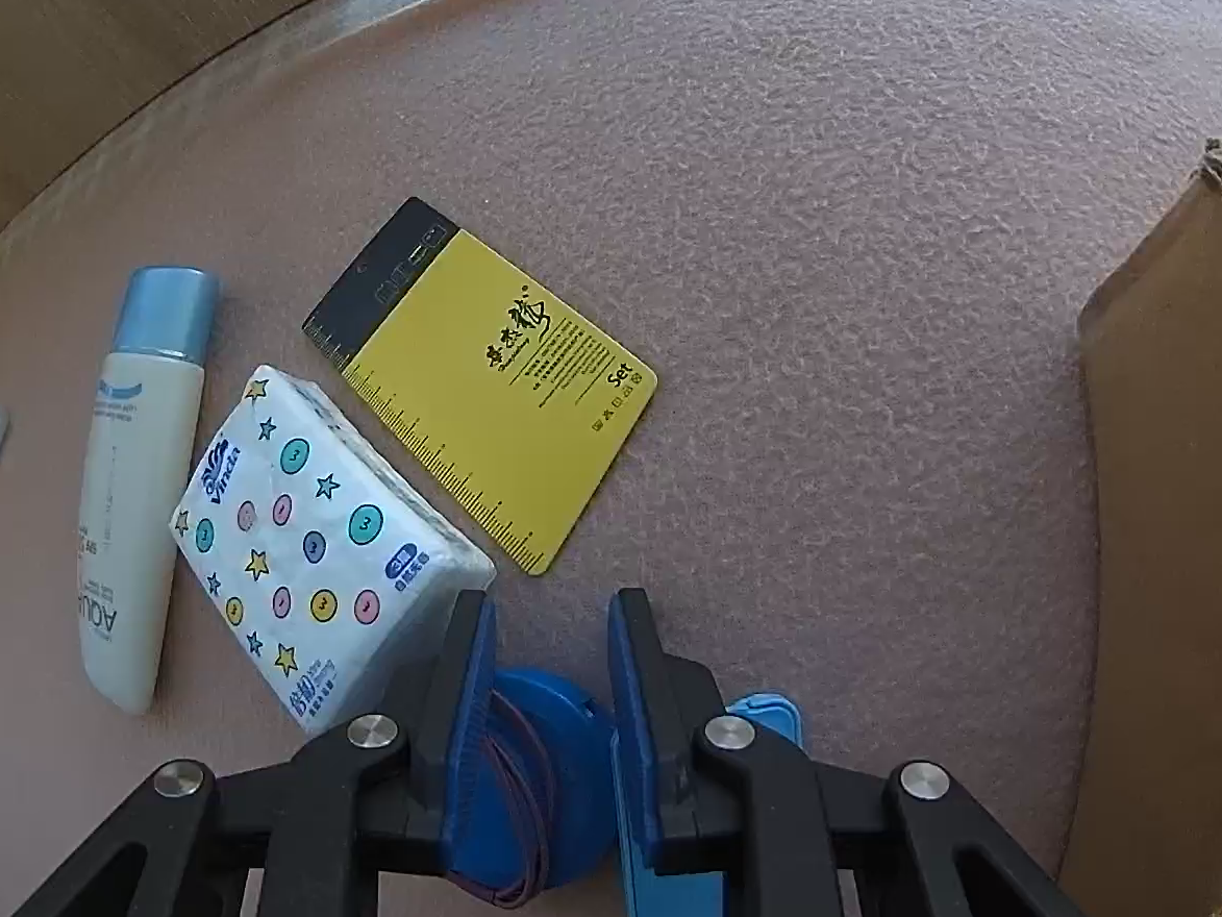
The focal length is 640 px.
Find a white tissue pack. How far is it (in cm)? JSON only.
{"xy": [328, 569], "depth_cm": 12.1}
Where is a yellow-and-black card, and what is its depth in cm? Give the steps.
Pixel: (507, 395)
Opposite edges: (417, 455), (545, 289)
Apparent span = √((545 - 417)² + (455 - 289)²) = 210 px
Actual span ≈ 4.9 cm
Distance from the camera = focal length × actual span / apparent span = 640 × 4.9 / 210 = 14.9 cm
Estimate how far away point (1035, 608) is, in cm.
9.5
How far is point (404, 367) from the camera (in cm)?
15.5
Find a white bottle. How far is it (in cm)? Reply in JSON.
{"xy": [138, 461], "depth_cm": 16.1}
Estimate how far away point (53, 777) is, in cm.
20.1
